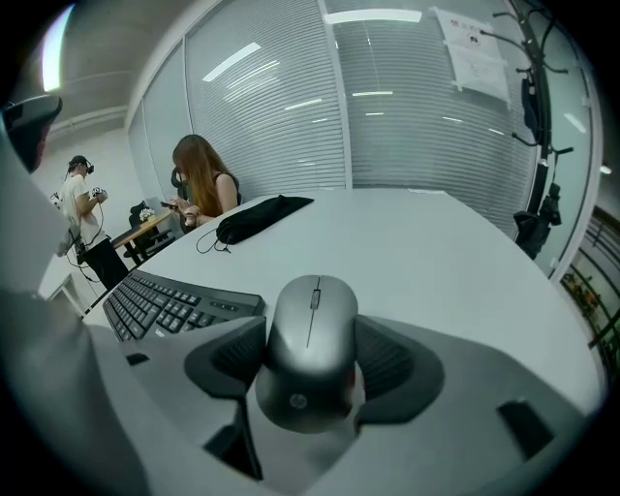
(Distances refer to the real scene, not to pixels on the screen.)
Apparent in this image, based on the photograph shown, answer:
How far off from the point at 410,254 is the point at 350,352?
193mm

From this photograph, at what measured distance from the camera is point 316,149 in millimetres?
629

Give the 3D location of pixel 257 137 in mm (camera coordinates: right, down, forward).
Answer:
(-294, -603, 674)

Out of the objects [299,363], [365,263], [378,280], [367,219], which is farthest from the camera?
[367,219]

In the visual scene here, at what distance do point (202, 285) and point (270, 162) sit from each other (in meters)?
0.748

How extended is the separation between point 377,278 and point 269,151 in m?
0.824

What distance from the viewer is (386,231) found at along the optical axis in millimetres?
278

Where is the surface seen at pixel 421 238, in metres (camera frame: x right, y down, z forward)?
(0.210, -0.013, 0.236)

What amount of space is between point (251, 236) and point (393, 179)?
65.9cm

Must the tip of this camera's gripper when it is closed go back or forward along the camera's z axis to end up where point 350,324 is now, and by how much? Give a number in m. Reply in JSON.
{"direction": "back", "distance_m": 0.019}

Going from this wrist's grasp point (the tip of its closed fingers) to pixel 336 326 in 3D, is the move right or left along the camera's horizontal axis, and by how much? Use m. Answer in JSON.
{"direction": "right", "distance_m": 0.023}

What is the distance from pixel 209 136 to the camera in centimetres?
74.1

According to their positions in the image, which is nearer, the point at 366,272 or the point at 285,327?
the point at 285,327

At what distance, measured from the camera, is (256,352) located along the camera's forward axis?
7.4cm

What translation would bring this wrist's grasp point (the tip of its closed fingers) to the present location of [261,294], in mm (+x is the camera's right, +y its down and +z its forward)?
(-58, 11, 77)

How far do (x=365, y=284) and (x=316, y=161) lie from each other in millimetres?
672

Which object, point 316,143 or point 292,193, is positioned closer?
point 316,143

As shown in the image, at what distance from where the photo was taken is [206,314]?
134 millimetres

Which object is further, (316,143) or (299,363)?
(316,143)

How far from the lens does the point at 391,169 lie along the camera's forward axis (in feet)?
1.886

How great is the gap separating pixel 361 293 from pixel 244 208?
632 mm

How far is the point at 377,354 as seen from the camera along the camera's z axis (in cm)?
6.2

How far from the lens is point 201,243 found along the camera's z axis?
0.365m

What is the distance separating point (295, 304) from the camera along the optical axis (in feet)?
0.305

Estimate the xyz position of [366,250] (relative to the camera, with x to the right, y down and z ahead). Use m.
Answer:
(0.094, 0.008, 0.234)

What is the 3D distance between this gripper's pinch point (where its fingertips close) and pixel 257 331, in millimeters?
38

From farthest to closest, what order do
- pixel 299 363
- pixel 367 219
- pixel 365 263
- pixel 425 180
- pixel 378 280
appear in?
pixel 425 180
pixel 367 219
pixel 365 263
pixel 378 280
pixel 299 363
